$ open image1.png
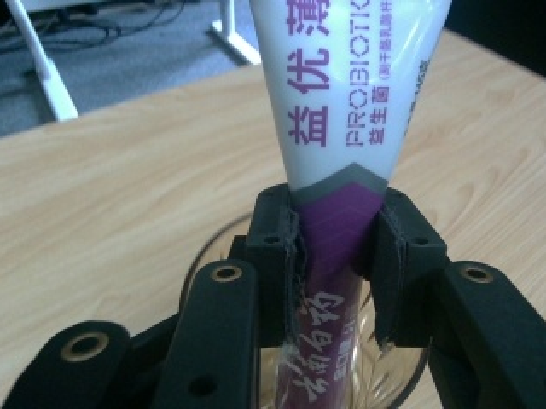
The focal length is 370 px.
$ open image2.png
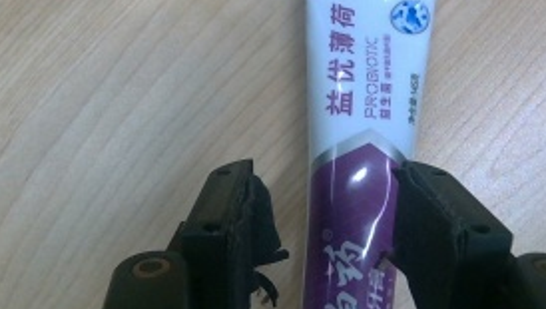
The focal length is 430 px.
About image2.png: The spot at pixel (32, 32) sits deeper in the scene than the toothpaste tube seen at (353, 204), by 1.4 inches.
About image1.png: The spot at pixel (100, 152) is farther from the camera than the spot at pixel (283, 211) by 8.5 inches.
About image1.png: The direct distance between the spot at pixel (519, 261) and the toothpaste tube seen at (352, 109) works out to 9.1 inches.
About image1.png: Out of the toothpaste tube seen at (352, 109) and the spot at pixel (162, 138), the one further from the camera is the spot at pixel (162, 138).
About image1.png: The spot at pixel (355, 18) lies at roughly 2.8 inches from the camera.
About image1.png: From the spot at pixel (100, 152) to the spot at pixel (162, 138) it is 2.0 inches.
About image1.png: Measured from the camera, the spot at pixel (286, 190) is 4.0 inches away.
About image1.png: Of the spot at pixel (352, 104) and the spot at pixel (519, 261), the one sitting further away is the spot at pixel (519, 261).
